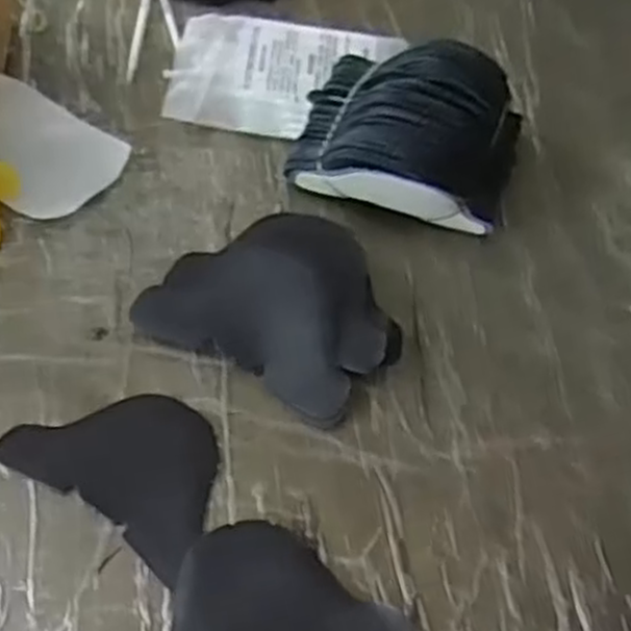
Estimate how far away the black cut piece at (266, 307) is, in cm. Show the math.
Edges: (183, 255), (392, 364)
True size ≈ 14.7 cm
Size in the image = √((392 − 183)² + (364 − 255)²) = 236 px
Focal length ≈ 820 px
Distance from the camera = focal length × true size / size in the image = 820 × 14.7 / 236 = 51.1 cm
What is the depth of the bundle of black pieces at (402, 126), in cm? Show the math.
Edges: (310, 97), (516, 153)
True size ≈ 14.0 cm
Size in the image = √((516 − 310)² + (153 − 97)²) = 213 px
Distance from the camera = focal length × true size / size in the image = 820 × 14.0 / 213 = 53.9 cm
